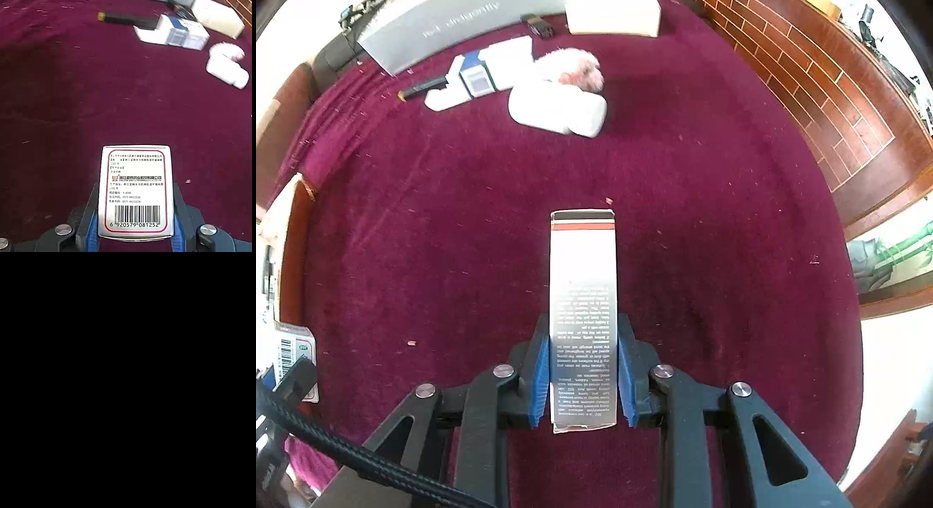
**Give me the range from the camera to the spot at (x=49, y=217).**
~154 mm.

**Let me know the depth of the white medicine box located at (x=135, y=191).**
~91 mm.

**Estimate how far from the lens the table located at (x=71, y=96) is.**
~222 mm.

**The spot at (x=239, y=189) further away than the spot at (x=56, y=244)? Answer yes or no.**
Yes.

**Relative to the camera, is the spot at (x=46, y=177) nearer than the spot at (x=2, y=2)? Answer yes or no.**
Yes.

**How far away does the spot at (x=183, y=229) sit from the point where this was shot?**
~74 mm.

